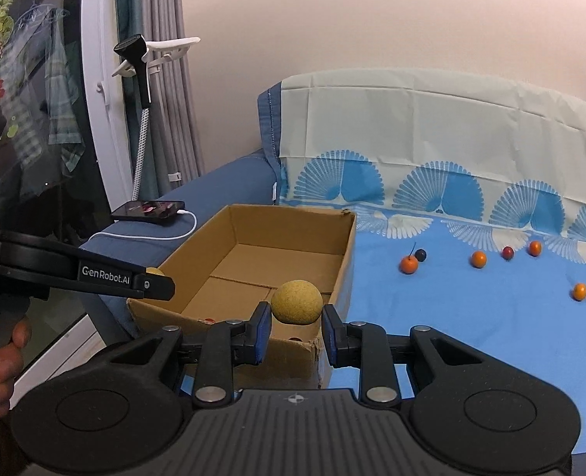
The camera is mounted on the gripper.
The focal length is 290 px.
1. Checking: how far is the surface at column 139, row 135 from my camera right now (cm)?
I'd say 92.8 cm.
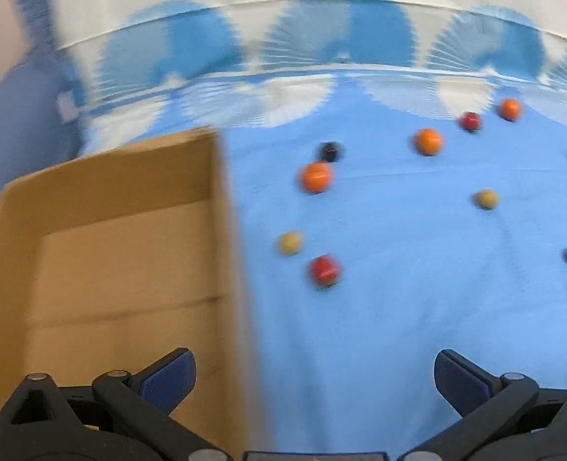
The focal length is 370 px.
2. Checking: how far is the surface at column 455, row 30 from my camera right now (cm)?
I'd say 53.5 cm.
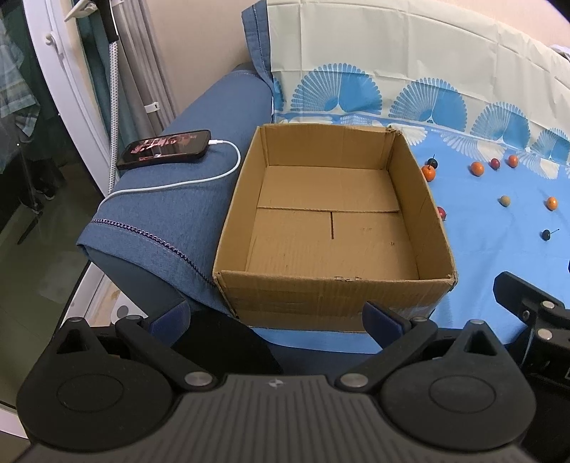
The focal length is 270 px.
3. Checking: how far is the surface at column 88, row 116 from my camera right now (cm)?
I'd say 76.8 cm.
